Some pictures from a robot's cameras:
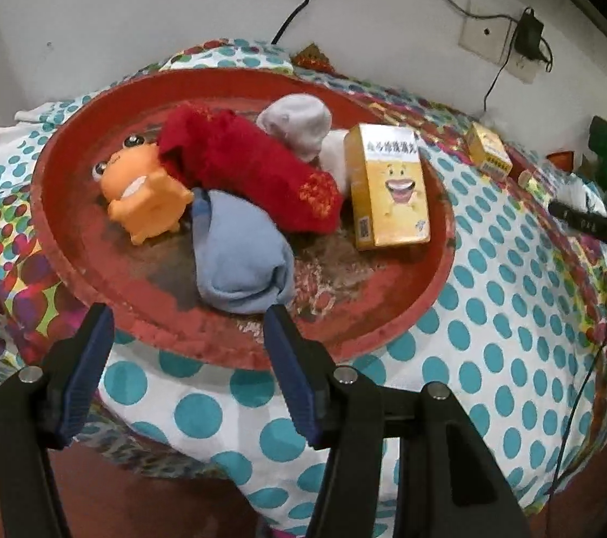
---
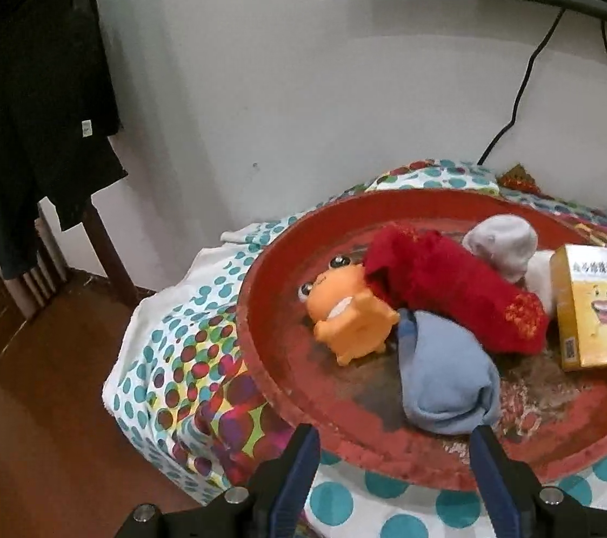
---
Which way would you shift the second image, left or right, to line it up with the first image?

left

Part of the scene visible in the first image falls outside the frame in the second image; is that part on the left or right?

right

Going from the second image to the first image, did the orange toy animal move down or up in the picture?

up

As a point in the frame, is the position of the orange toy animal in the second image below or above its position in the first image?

below

